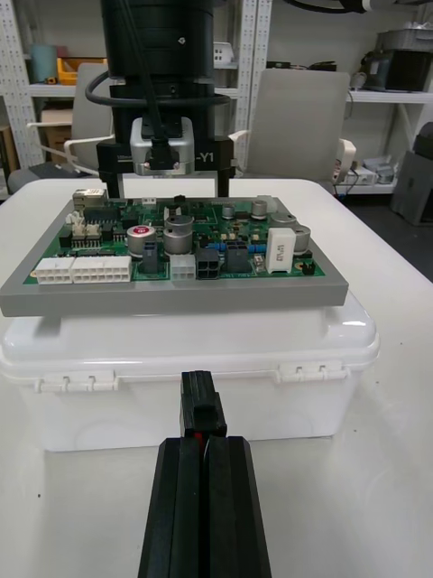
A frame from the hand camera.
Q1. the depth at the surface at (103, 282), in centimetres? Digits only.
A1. 19.5

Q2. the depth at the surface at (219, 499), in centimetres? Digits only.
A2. 8.0

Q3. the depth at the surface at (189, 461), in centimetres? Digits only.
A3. 9.1

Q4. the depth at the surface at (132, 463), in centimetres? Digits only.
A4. 26.3

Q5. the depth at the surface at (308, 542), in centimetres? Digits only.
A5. 22.4

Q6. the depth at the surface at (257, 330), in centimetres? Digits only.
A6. 21.3

